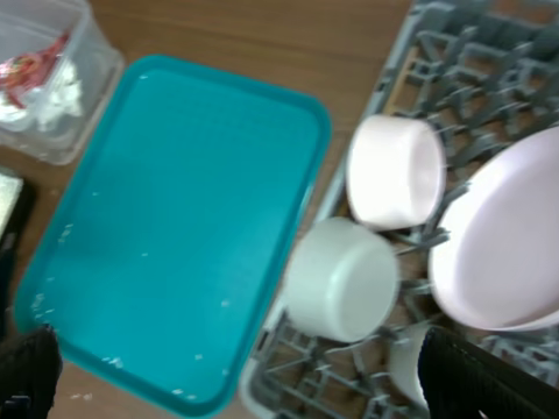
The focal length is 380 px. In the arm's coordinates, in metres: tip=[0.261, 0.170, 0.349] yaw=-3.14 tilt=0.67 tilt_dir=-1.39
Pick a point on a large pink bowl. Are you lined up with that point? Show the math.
Large pink bowl: at (526, 227)
Spot straight below the gripper: (277, 309)
Offset right in the picture: about 0.223 m
Offset up in the picture: about 0.073 m
Picture right, in the arm's axes = (cos(yaw), sin(yaw)) = (cos(-3.14), sin(-3.14)) = (-1.000, -0.002)
Picture up, in the arm's axes = (-sin(yaw), cos(yaw)) = (0.002, -1.000)
Move = offset right * picture right + offset up * picture up = 0.223 * (-1.000, -0.002) + 0.073 * (0.002, -1.000) = (-0.223, -0.073) m
Goal = tip + move = (0.261, 0.170) + (-0.223, -0.073) = (0.038, 0.097) m
Length of the move = sqrt((-0.223)^2 + (-0.073)^2) = 0.235 m
Lined up (within 0.02 m)? 0.235 >= 0.02, so no
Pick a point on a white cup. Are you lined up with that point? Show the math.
White cup: at (341, 279)
Spot straight below the gripper: (277, 309)
Offset right in the picture: about 0.054 m
Offset up in the picture: about 0.025 m
Picture right, in the arm's axes = (cos(yaw), sin(yaw)) = (cos(-3.14), sin(-3.14)) = (-1.000, -0.002)
Picture up, in the arm's axes = (-sin(yaw), cos(yaw)) = (0.002, -1.000)
Move = offset right * picture right + offset up * picture up = 0.054 * (-1.000, -0.002) + 0.025 * (0.002, -1.000) = (-0.054, -0.025) m
Goal = tip + move = (0.261, 0.170) + (-0.054, -0.025) = (0.207, 0.145) m
Length of the move = sqrt((-0.054)^2 + (-0.025)^2) = 0.060 m
Lined up (within 0.02 m)? 0.060 >= 0.02, so no
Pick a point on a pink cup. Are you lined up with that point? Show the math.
Pink cup: at (395, 169)
Spot straight below the gripper: (277, 309)
Offset right in the picture: about 0.105 m
Offset up in the picture: about 0.120 m
Picture right, in the arm's axes = (cos(yaw), sin(yaw)) = (cos(-3.14), sin(-3.14)) = (-1.000, -0.002)
Picture up, in the arm's axes = (-sin(yaw), cos(yaw)) = (0.002, -1.000)
Move = offset right * picture right + offset up * picture up = 0.105 * (-1.000, -0.002) + 0.120 * (0.002, -1.000) = (-0.105, -0.120) m
Goal = tip + move = (0.261, 0.170) + (-0.105, -0.120) = (0.156, 0.050) m
Length of the move = sqrt((-0.105)^2 + (-0.120)^2) = 0.159 m
Lined up (within 0.02 m)? 0.159 >= 0.02, so no
